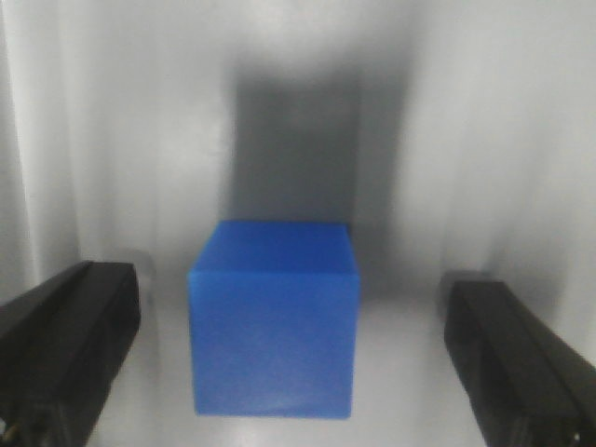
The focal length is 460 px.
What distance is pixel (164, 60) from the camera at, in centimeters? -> 11.6
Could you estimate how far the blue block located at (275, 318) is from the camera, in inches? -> 3.7
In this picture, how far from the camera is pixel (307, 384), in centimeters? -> 9.7
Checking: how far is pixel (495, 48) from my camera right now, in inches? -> 4.6
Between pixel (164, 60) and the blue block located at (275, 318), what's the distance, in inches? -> 2.7
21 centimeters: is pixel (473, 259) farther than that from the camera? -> No
